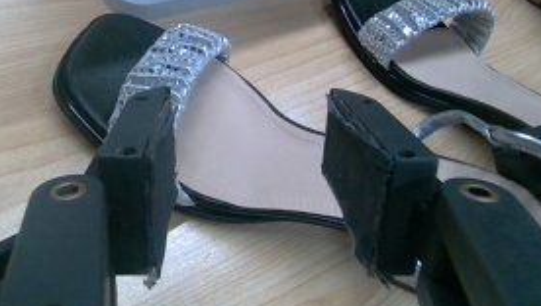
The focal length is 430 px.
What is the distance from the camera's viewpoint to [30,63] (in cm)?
20.4

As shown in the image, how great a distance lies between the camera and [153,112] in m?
0.09

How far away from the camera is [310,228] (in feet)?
0.72

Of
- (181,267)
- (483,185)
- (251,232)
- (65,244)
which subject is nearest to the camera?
(65,244)

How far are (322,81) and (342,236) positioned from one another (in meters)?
0.10

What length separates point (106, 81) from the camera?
19.5cm

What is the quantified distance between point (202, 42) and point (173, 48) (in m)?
0.01

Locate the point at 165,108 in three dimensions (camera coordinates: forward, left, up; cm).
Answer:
(9.8, 2.5, 1.0)

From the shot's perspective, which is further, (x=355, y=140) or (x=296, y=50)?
(x=296, y=50)

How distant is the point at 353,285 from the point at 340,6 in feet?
0.63

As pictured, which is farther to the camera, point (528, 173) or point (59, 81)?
point (528, 173)

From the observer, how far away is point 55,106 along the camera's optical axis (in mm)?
198

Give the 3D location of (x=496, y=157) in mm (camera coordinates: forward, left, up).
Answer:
(224, -111, -2)

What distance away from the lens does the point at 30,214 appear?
0.07m

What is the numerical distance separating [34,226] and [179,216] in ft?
0.44

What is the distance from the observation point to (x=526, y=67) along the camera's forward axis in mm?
373

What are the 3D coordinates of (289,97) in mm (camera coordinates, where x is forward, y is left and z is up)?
(258, -11, 34)

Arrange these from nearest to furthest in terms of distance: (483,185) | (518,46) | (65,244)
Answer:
(65,244)
(483,185)
(518,46)

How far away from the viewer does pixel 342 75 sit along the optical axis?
0.29 m

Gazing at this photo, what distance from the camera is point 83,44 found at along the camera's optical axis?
0.660ft

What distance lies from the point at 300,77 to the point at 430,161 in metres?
0.20

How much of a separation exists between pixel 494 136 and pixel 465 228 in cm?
16.4
